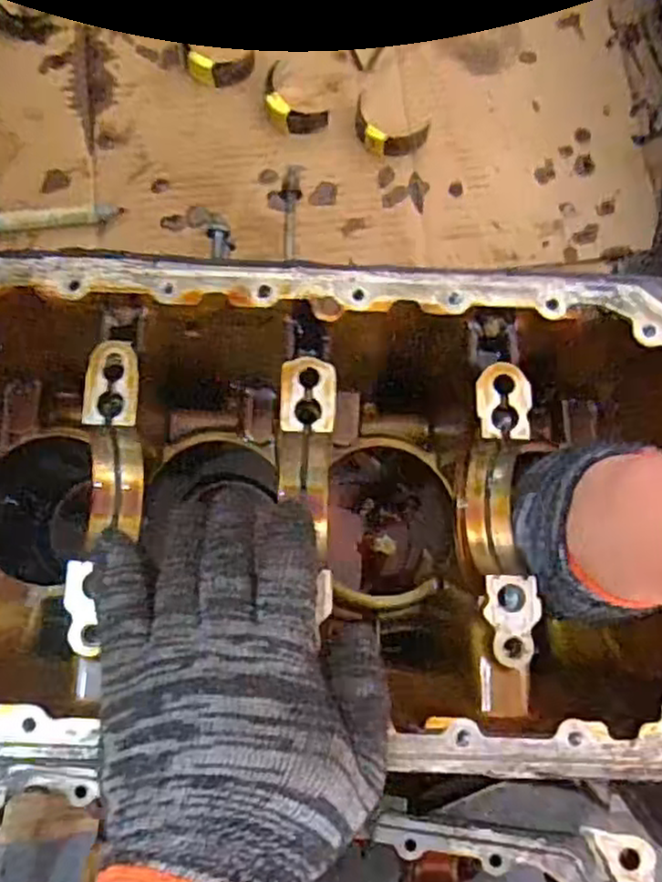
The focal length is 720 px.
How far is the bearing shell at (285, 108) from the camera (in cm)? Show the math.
Edge pixels: (269, 70), (325, 128)
Actual size ≈ 6.8 cm
Size in the image = √((325 - 269)² + (128 - 70)²) = 81 px
Distance from the camera = focal length × actual size / size in the image = 720 × 6.8 / 81 = 60.4 cm
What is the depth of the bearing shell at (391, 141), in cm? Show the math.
Edge pixels: (356, 111), (427, 138)
Actual size ≈ 6.4 cm
Size in the image = √((427 - 356)² + (138 - 111)²) = 76 px
Distance from the camera = focal length × actual size / size in the image = 720 × 6.4 / 76 = 60.6 cm
